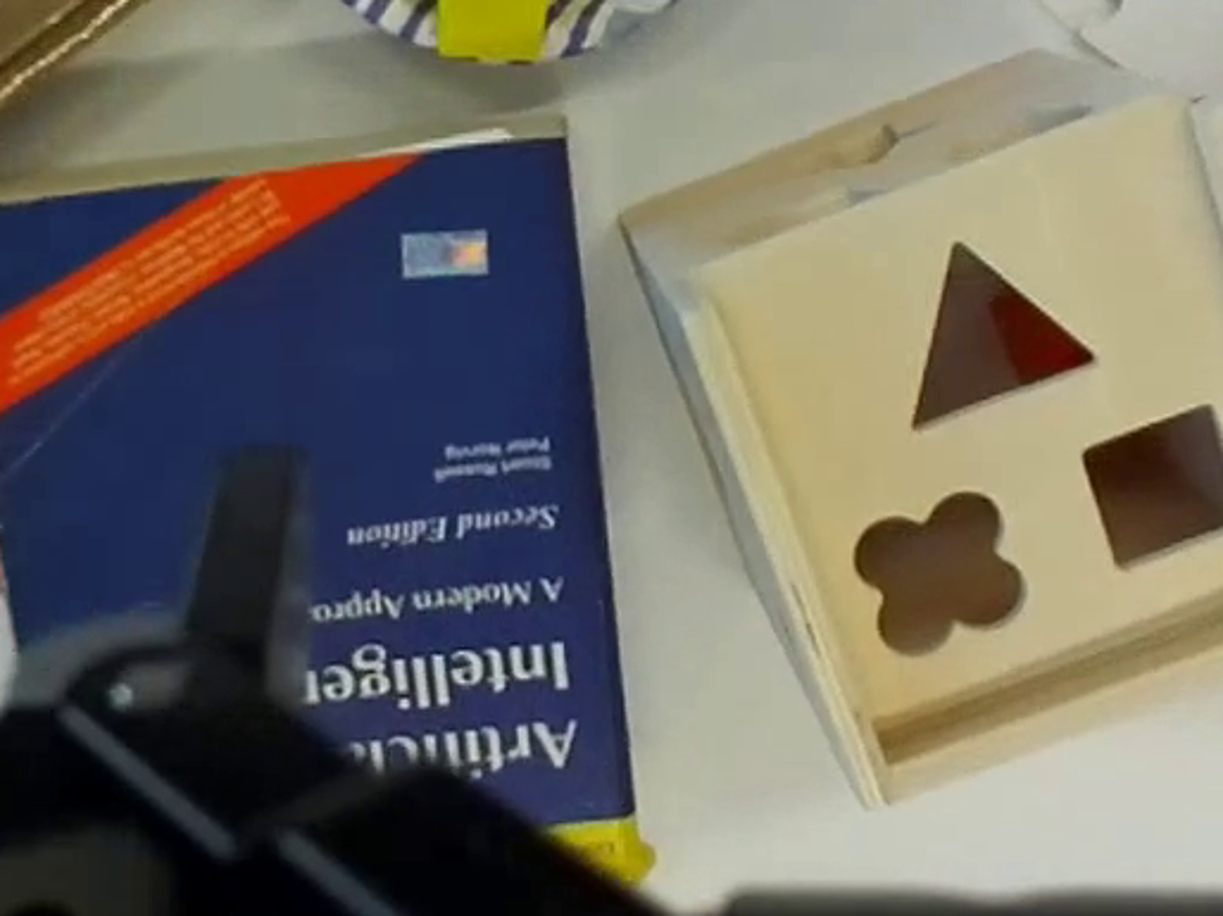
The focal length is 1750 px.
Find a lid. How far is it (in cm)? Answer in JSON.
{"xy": [850, 403], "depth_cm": 42.9}
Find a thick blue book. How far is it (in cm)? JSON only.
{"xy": [312, 403], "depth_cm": 51.9}
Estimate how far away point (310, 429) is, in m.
0.521
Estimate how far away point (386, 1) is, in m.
0.501
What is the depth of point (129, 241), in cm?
50.6
